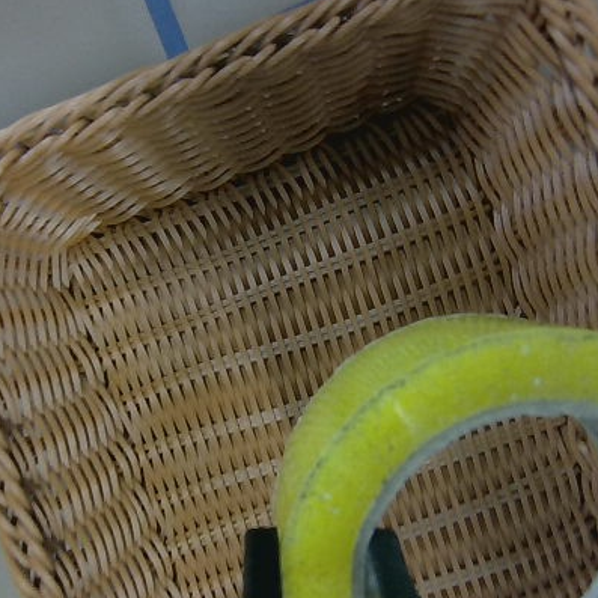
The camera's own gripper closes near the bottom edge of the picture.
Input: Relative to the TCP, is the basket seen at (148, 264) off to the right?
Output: No.
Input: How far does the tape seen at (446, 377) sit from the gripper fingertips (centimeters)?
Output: About 5.9 cm.
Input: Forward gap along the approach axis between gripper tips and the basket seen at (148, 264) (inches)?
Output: About 5.6 in.
